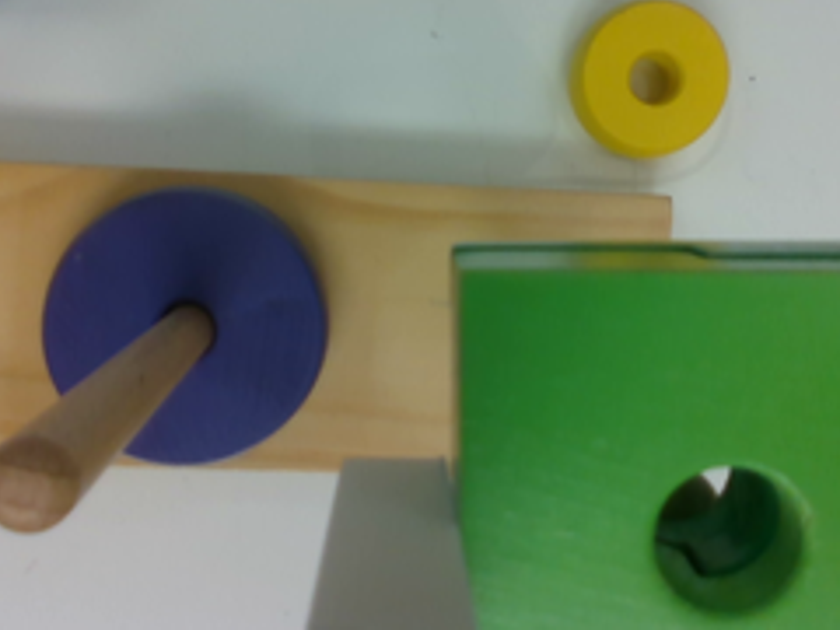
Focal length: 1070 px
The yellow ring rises 19mm from the work surface.
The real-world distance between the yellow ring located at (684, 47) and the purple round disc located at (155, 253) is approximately 164mm.
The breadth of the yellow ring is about 44mm.
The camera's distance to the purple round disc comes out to 290mm.
